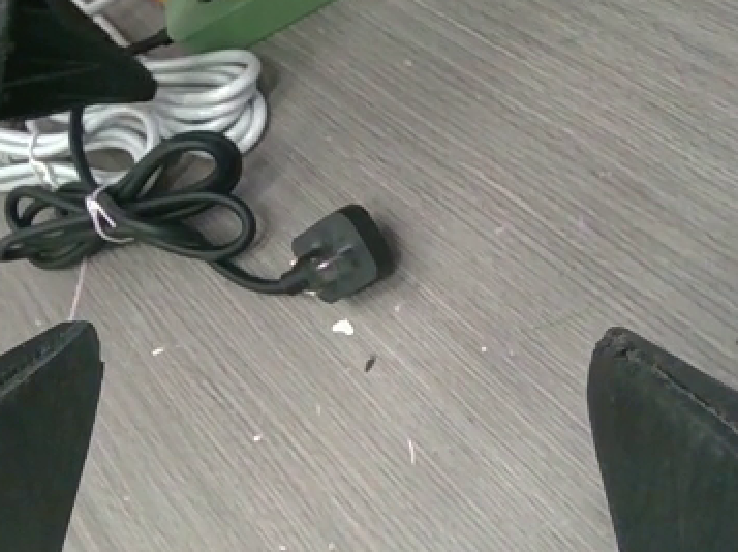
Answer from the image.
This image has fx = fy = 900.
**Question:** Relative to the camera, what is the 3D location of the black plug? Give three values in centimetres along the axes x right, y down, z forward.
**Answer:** (-0.5, 1.2, 37.6)

